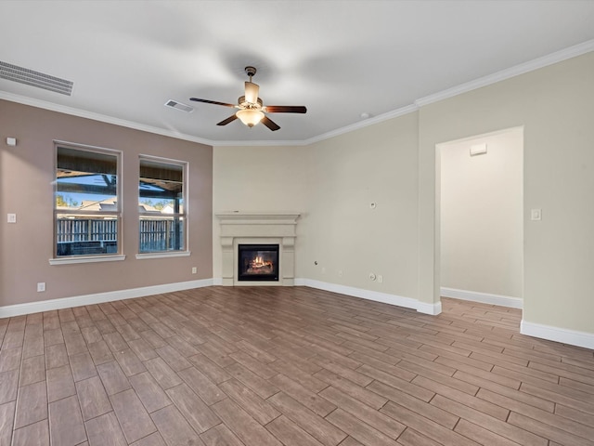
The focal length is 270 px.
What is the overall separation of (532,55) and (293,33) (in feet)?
8.31

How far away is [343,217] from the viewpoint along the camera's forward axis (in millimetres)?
5047

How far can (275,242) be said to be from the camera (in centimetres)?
566

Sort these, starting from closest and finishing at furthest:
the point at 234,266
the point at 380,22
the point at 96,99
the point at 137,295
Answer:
1. the point at 380,22
2. the point at 96,99
3. the point at 137,295
4. the point at 234,266

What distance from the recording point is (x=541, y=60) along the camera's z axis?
9.48 feet

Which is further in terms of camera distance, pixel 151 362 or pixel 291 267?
pixel 291 267

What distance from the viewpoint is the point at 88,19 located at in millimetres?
2330

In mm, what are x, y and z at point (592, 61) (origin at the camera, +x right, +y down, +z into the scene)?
(2943, -1603, 2676)

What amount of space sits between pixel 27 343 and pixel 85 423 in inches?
73.6

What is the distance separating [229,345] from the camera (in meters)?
2.81

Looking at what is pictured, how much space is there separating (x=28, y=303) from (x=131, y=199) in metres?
1.99

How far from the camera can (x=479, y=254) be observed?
4.54 meters

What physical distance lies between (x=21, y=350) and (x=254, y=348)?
7.59 ft

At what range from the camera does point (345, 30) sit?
2.45 meters

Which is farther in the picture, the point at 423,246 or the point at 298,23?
the point at 423,246

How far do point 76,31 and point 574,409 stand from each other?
500cm

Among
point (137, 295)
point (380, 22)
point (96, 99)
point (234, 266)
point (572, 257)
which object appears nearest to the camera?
point (380, 22)

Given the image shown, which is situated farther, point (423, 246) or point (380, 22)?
point (423, 246)

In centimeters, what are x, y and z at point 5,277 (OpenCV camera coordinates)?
(-391, 73, 360)

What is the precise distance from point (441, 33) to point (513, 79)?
4.31ft

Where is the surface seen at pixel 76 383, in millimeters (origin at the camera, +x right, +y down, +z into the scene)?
(-1755, 1275, 2141)

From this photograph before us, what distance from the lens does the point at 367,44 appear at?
2.64 metres

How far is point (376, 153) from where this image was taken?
4.55 m
